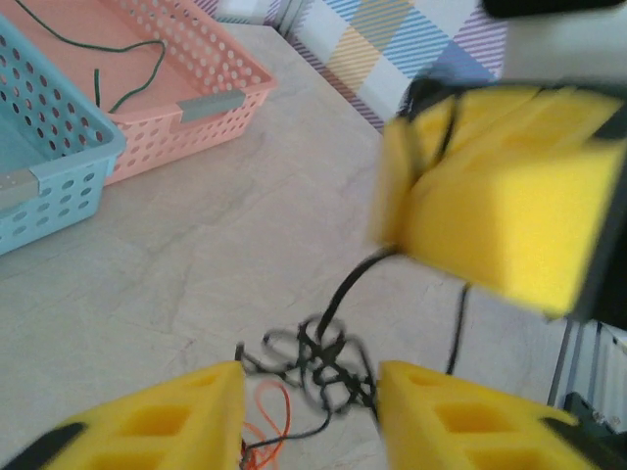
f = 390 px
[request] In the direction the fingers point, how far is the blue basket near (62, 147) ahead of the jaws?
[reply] The fingertips would come level with the blue basket near (62, 147) after a forward move of 0.222 m.
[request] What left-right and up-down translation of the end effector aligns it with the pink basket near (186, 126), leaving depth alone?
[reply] The in-plane displacement between the gripper axis and the pink basket near (186, 126) amounts to 0.108 m left and 0.011 m up.
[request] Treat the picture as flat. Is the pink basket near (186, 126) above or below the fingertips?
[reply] In the picture, the pink basket near (186, 126) is above the fingertips.
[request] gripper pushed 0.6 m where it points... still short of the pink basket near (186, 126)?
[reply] Nope
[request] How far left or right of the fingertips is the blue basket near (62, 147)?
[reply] The lateral shift required before the jaws line up with the blue basket near (62, 147) is 0.187 m left.
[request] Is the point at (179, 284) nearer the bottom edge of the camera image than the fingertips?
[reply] Nope.
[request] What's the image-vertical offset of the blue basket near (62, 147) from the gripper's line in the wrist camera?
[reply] In the wrist view, the vertical jog that puts the tool tip in line with the blue basket near (62, 147) is 0.006 m up.
